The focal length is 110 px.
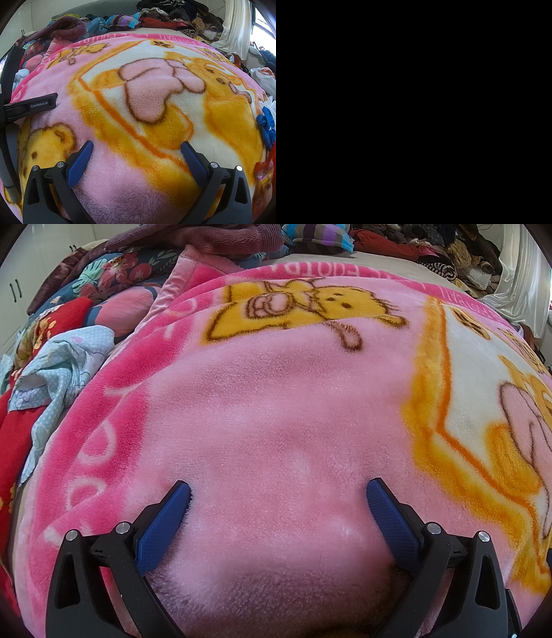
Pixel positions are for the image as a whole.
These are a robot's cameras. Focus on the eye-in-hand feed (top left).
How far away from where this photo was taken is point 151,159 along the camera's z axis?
0.090 m

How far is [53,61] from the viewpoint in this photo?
0.255m

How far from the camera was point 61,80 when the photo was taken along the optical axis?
0.166 metres

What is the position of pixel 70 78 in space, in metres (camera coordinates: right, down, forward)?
(-0.129, -0.067, 0.167)

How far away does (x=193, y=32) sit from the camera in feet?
3.182

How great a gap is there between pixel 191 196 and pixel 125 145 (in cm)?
8.4

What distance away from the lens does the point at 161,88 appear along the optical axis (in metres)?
0.133

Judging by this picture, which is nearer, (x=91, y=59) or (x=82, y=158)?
(x=82, y=158)

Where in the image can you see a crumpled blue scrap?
(266, 127)

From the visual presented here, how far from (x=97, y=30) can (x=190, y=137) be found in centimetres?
92.4

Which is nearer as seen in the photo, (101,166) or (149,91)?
(101,166)

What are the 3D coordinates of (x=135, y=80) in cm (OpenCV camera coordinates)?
(-0.3, -4.6, 14.7)

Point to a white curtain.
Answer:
(232,34)

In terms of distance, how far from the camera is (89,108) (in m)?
0.116

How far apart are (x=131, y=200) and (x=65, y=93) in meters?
0.172

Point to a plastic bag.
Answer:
(263, 77)

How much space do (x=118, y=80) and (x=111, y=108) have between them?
5.7cm

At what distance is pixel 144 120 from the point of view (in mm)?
110

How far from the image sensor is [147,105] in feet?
0.388

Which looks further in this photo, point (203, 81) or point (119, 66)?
point (119, 66)
